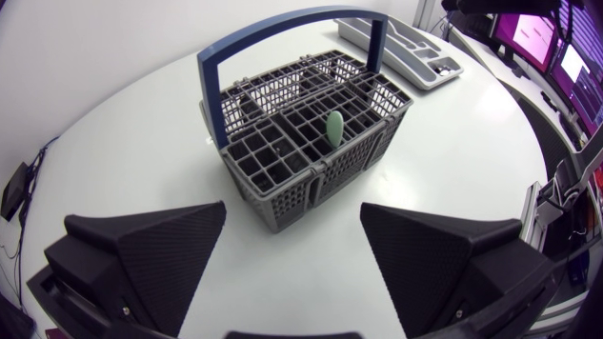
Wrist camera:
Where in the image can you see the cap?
Cap not visible

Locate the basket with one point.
[308, 141]

